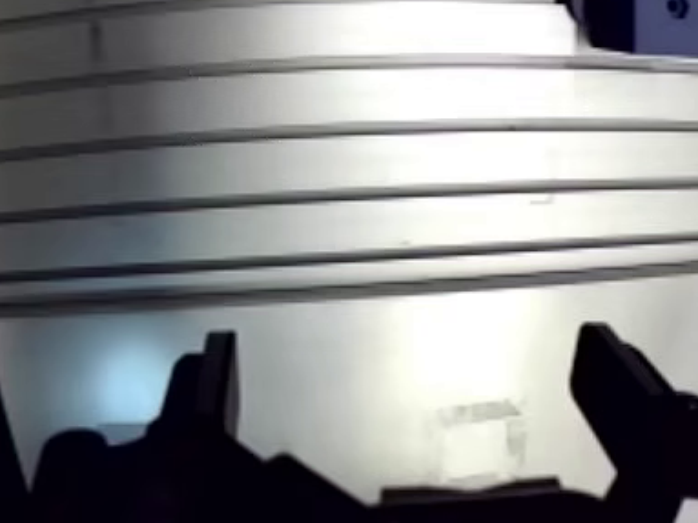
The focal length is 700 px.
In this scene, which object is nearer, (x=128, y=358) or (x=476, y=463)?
(x=128, y=358)

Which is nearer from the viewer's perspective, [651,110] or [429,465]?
[651,110]

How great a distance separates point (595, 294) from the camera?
0.573 metres

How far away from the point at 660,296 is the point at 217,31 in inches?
17.10

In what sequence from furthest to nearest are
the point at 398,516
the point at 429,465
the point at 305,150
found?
1. the point at 429,465
2. the point at 305,150
3. the point at 398,516

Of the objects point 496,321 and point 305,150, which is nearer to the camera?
point 305,150

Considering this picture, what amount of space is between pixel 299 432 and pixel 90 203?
0.841ft

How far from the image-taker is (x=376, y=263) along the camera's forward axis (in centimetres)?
55.4

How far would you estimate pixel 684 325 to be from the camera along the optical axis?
59.9cm

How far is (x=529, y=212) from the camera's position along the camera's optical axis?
1.814 feet

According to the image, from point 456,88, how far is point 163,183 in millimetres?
232

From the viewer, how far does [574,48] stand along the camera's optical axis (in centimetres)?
51.1

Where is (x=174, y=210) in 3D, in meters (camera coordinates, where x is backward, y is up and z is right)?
(-0.520, 0.039, -0.132)

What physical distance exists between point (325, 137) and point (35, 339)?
28.3 cm

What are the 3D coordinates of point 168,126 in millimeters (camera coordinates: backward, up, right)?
(-495, 99, -131)

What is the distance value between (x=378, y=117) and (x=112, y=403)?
316 millimetres

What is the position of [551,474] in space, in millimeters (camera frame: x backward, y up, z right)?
(-633, -203, 197)

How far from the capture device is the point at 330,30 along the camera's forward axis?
48.6cm

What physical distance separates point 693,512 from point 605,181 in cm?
41.5

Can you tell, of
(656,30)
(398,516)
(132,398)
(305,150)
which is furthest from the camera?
(132,398)

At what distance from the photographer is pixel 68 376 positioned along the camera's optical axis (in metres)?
0.539

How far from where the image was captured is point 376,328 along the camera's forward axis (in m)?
0.555

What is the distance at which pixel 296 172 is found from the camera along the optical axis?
0.520 m
